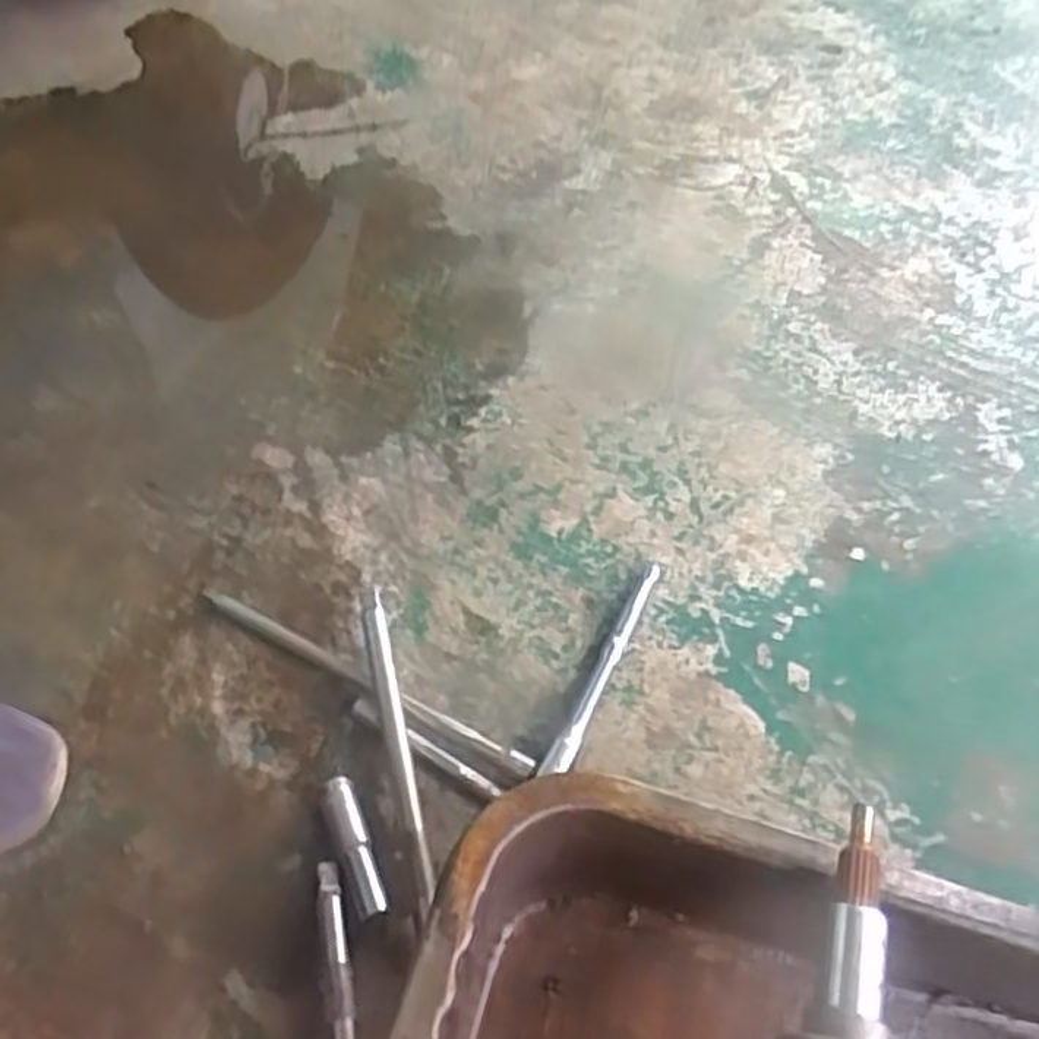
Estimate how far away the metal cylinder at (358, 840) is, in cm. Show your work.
Opposite edges: (331, 777), (375, 917)
Real size ≈ 8.2 cm
Size in pixels = √((375 - 331)² + (917 - 777)²) = 147 px
Focal length ≈ 930 px
Distance from the camera = focal length · real size / size in pixels = 930 · 8.2 / 147 = 51.9 cm
